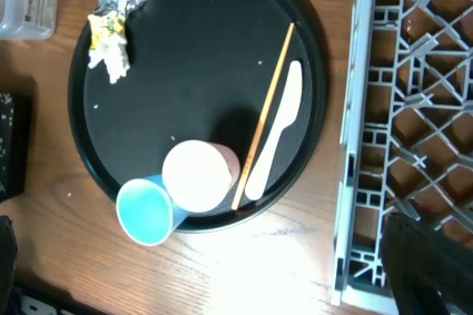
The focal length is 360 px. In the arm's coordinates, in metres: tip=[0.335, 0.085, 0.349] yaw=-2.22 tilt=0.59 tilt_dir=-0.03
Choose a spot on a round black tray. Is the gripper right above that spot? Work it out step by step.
Round black tray: at (205, 31)
Going straight down, the gripper lands at: (308, 155)
Gap right in the image ≈ -0.130 m
Gap up in the image ≈ 0.158 m
Image right, in the arm's axes = (cos(yaw), sin(yaw)) = (cos(-2.22), sin(-2.22)) = (-0.605, -0.797)
Image up, in the arm's axes = (-sin(yaw), cos(yaw)) = (0.797, -0.605)
Move = gap right × image right + gap up × image up = -0.130 × (-0.605, -0.797) + 0.158 × (0.797, -0.605) = (0.205, 0.008) m
Goal = tip + move = (0.335, 0.085) + (0.205, 0.008) = (0.540, 0.093) m
Distance to move = √(0.205² + 0.008²) = 0.205 m
Lined up (within 0.02 m)? 0.205 ≥ 0.02, so no
